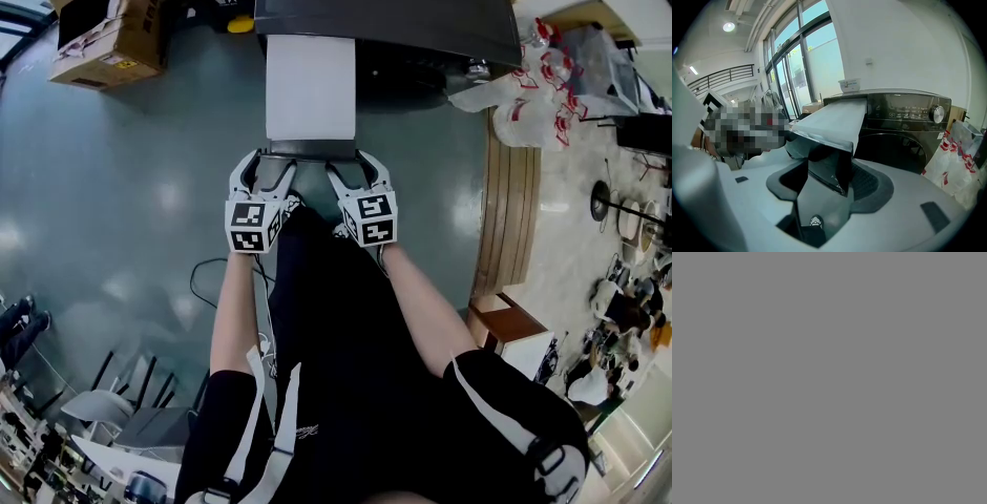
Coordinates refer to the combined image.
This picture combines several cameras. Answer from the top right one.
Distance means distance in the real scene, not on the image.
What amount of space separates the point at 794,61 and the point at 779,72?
92.9 centimetres

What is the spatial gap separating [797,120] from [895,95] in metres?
1.34

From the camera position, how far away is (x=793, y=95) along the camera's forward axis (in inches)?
83.26

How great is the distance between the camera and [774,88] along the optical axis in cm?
250.4

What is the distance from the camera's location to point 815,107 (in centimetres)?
129.1

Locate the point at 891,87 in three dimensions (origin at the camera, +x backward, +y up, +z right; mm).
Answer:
(-745, 467, 808)

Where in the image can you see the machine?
(908, 115)

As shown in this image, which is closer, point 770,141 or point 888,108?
point 770,141

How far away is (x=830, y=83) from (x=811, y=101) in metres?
0.70

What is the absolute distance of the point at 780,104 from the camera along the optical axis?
254.3 centimetres

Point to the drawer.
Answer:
(834, 121)

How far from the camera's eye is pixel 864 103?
0.834 feet

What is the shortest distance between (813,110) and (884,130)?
3.942 feet

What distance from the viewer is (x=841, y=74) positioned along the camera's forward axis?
1.18 m

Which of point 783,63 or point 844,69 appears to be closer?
point 844,69

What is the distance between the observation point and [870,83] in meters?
0.86

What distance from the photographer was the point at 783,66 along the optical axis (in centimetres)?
180.6

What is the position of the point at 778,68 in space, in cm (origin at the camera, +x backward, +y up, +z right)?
(-197.5, 196.9, -182.0)

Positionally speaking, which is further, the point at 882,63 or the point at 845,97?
the point at 882,63
